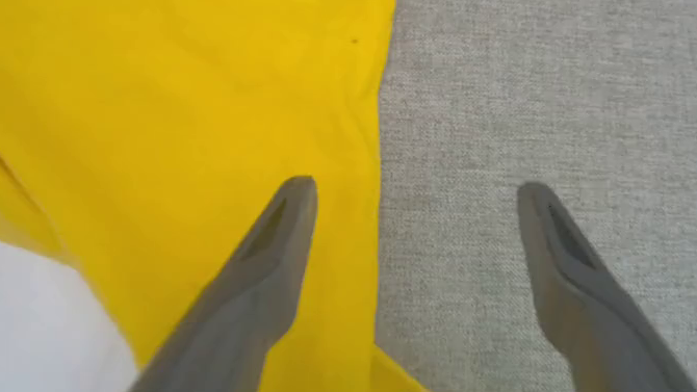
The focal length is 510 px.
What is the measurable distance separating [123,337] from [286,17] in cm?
9.9

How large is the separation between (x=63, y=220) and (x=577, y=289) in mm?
128

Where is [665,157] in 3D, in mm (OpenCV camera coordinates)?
(98, -12, 150)

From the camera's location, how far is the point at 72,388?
0.141 metres

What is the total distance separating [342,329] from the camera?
5.55 inches

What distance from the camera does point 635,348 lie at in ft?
0.223

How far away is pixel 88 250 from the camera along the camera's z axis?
5.59 inches

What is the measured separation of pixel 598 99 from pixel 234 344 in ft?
0.435

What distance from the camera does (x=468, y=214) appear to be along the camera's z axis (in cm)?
15.0

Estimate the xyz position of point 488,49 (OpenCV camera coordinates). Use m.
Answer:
(0.044, -0.046, 0.155)

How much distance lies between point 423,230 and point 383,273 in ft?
0.056

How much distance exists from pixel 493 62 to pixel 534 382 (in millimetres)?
95

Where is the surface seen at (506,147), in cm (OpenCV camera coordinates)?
(4.8, -1.5, 15.2)

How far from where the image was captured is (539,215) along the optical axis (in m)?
0.092

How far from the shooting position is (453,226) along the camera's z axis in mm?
150

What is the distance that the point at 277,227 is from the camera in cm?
9.1

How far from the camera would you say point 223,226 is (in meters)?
0.145

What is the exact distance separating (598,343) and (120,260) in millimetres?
118
